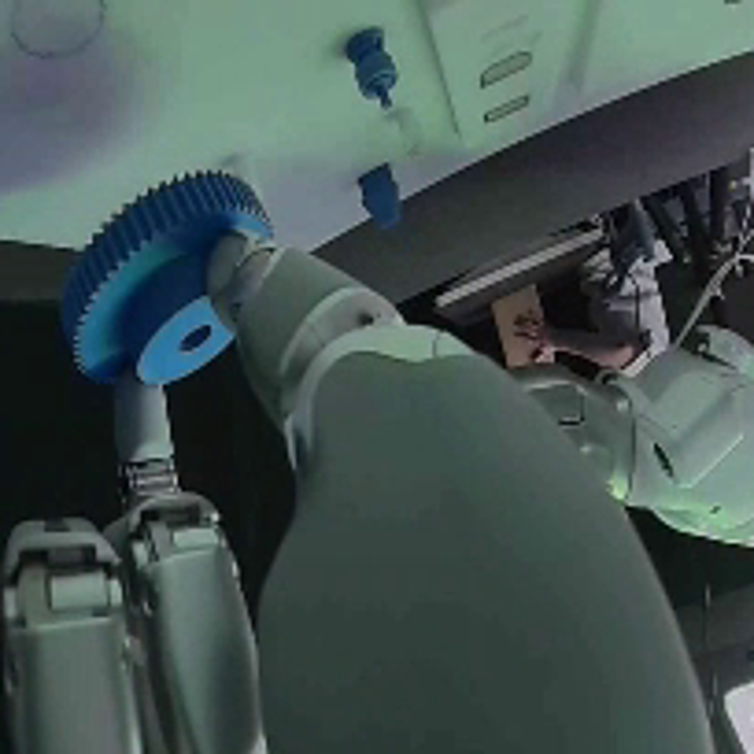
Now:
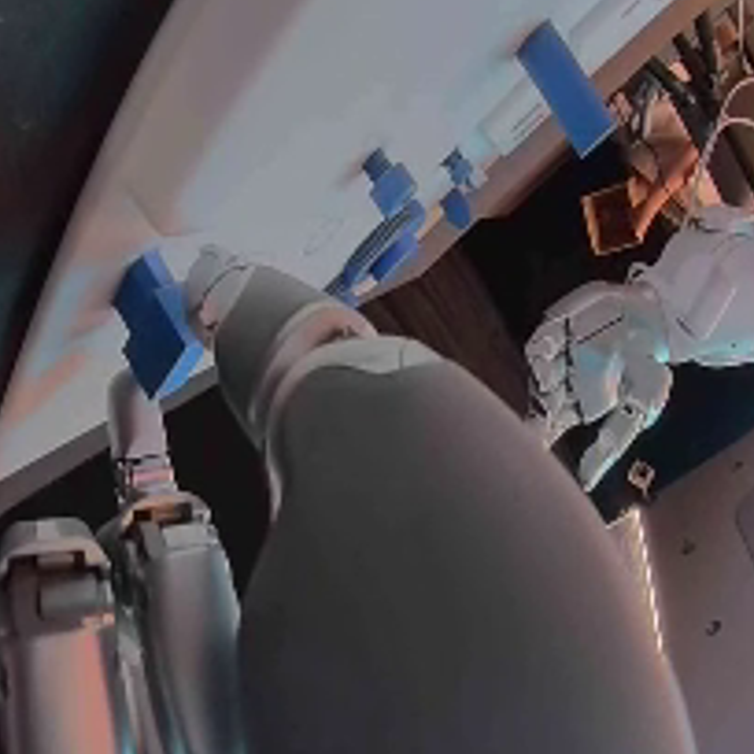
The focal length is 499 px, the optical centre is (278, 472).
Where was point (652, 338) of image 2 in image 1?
[611, 461]
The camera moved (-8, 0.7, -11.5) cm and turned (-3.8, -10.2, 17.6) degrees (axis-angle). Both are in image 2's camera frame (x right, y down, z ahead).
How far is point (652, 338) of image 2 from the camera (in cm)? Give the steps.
In image 1: (611, 461)
Lens distortion: too large to triangulate
Depth by eye ≈ 33.3 cm
